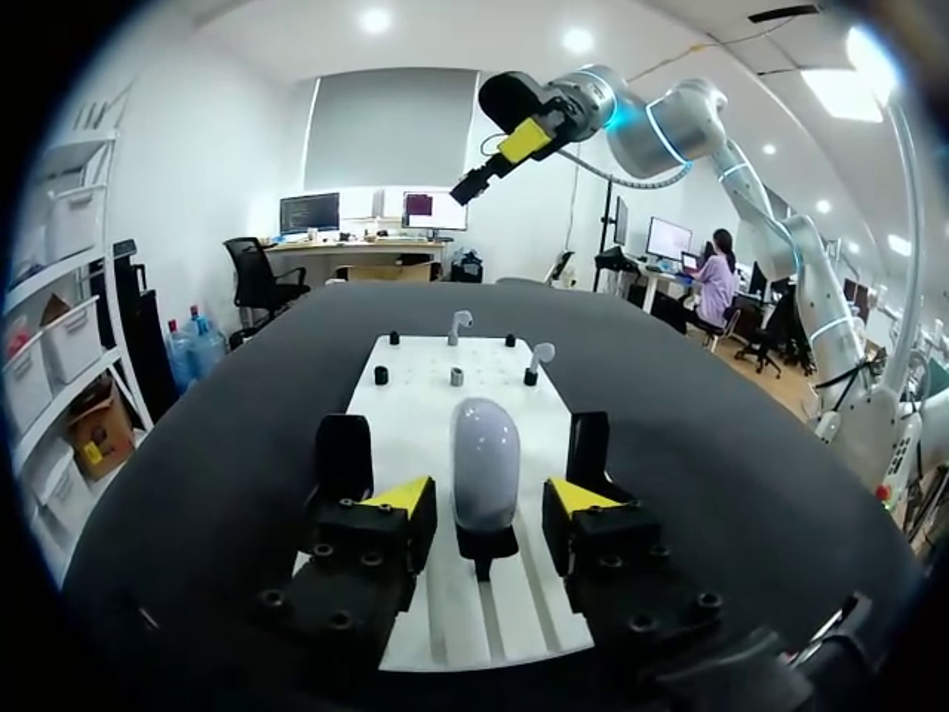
hey which is further back, the earbuds or the board
A. the board
B. the earbuds

B

For the case, is its width over 5 cm?
A. Yes
B. No

B

Say the depth of the case.
A. 9.8 cm
B. 4.6 cm
C. 2.2 cm

A

The case at column 487, row 456 from the board at column 430, row 424, distance?
A. 6.9 cm
B. 10.7 cm

B

